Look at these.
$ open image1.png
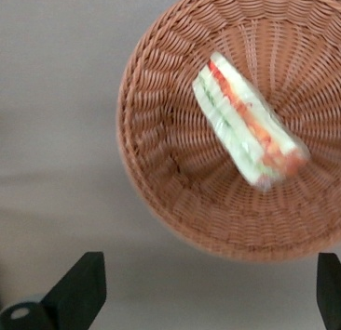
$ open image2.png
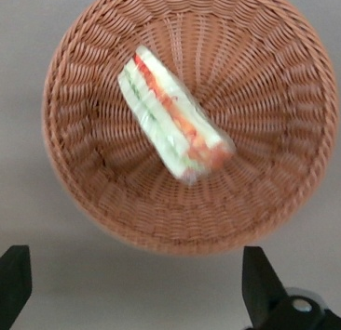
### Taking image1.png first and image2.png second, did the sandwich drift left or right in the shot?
Left

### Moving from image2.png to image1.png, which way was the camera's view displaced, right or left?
Left

